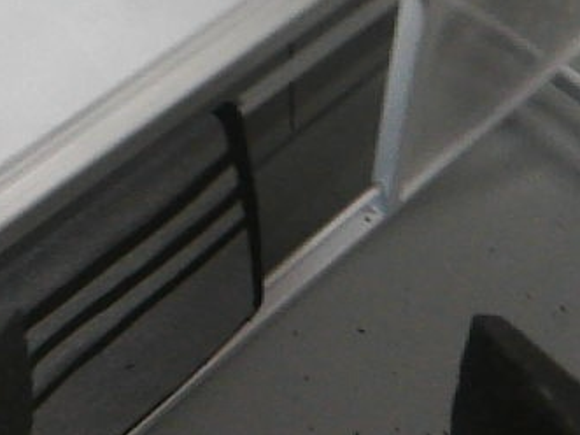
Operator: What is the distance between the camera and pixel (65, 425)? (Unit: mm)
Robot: 535mm
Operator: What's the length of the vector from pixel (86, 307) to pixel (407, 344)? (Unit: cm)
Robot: 73.2cm
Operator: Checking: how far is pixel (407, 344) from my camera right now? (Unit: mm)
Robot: 1129mm
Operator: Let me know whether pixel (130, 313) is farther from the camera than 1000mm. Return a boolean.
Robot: false
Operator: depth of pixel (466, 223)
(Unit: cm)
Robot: 120.5cm
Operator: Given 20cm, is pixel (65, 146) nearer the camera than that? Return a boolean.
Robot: false
